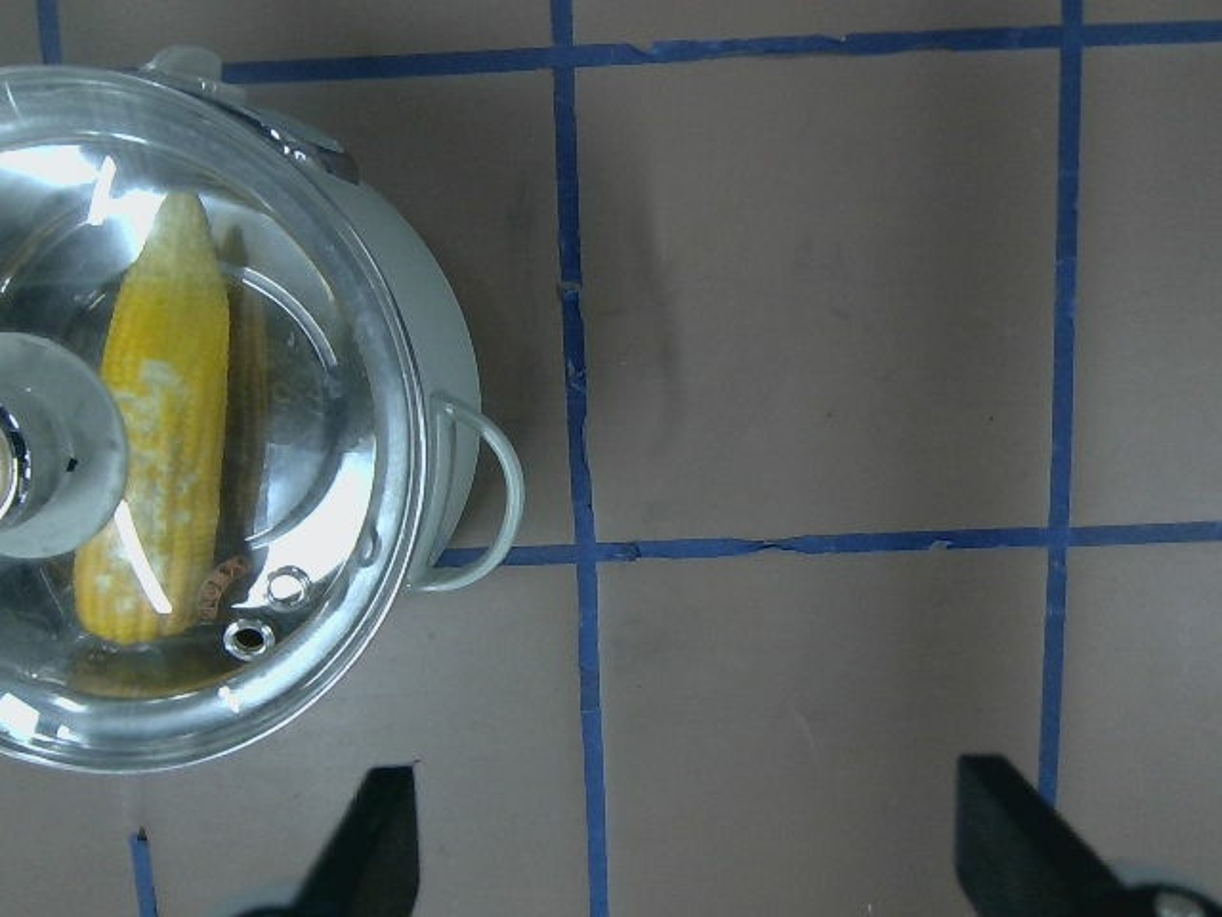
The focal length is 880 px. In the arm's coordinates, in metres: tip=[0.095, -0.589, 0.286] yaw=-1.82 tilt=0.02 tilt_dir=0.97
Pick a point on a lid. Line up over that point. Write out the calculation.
Lid: pixel (214, 419)
Where the gripper would land: (653, 527)
Offset right in the image ≈ -0.177 m
Offset up in the image ≈ 0.061 m
Image right, in the arm's axes = (cos(yaw), sin(yaw)) = (cos(-1.82), sin(-1.82)) = (-0.247, -0.969)
Image up, in the arm's axes = (-sin(yaw), cos(yaw)) = (0.969, -0.247)
Move = offset right × image right + offset up × image up = -0.177 × (-0.247, -0.969) + 0.061 × (0.969, -0.247) = (0.103, 0.156) m
Target = tip + move = (0.095, -0.589) + (0.103, 0.156) = (0.198, -0.433) m
Distance to move = √(0.103² + 0.156²) = 0.187 m
Lined up before the move (within 0.02 m)? 0.187 ≥ 0.02, so no
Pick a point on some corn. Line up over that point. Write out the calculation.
Corn: pixel (138, 577)
Where the gripper would land: (653, 527)
Offset right in the image ≈ -0.198 m
Offset up in the image ≈ 0.002 m
Image right, in the arm's axes = (cos(yaw), sin(yaw)) = (cos(-1.82), sin(-1.82)) = (-0.247, -0.969)
Image up, in the arm's axes = (-sin(yaw), cos(yaw)) = (0.969, -0.247)
Move = offset right × image right + offset up × image up = -0.198 × (-0.247, -0.969) + 0.002 × (0.969, -0.247) = (0.051, 0.191) m
Target = tip + move = (0.095, -0.589) + (0.051, 0.191) = (0.146, -0.398) m
Distance to move = √(0.051² + 0.191²) = 0.198 m
Lined up before the move (within 0.02 m)? 0.198 ≥ 0.02, so no
